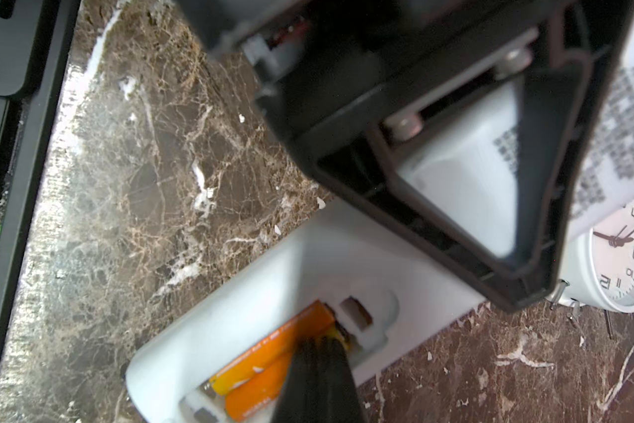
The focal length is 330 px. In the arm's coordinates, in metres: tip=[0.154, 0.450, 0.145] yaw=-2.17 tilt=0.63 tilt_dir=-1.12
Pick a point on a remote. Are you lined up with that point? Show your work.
Remote: at (244, 313)
Going straight down, the gripper lands at: (242, 265)
Offset right in the picture ≈ -0.018 m
Offset up in the picture ≈ 0.013 m, ignoring height (the point only appears below the landing spot because of the viewpoint)
Picture right, in the arm's axes = (cos(yaw), sin(yaw)) = (cos(-2.17), sin(-2.17)) = (-0.564, -0.826)
Picture up, in the arm's axes = (-sin(yaw), cos(yaw)) = (0.826, -0.564)
Move = offset right × picture right + offset up × picture up = -0.018 × (-0.564, -0.826) + 0.013 × (0.826, -0.564) = (0.021, 0.008) m
Target = tip + move = (0.154, 0.450) + (0.021, 0.008) = (0.175, 0.458) m
Length of the move = √(0.021² + 0.008²) = 0.022 m
Lined up (within 0.02 m)? 0.022 ≥ 0.02, so no
